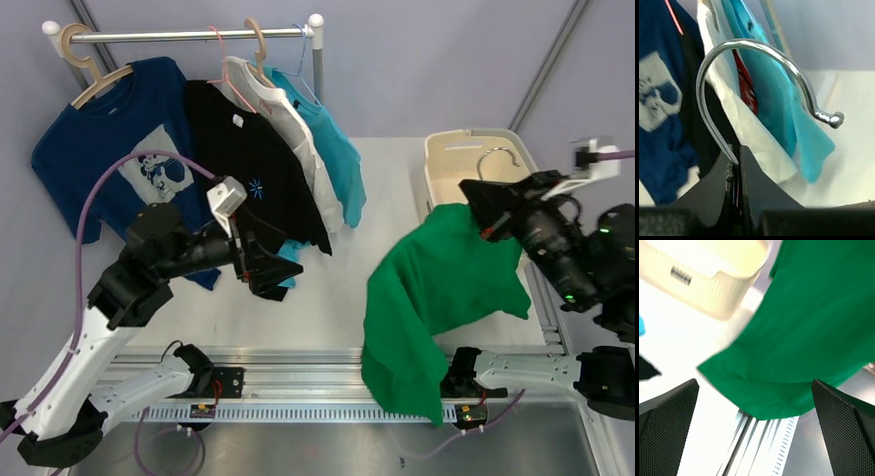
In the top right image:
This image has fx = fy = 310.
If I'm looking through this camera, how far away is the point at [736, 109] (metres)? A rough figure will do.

0.50 metres

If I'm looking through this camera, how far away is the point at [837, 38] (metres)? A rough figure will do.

0.84 metres

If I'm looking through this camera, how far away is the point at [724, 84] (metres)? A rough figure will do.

0.48 metres

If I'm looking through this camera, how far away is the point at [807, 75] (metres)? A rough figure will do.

0.96 metres

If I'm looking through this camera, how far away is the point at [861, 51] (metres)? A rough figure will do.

0.85 metres

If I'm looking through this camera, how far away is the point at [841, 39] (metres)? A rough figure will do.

0.84 metres

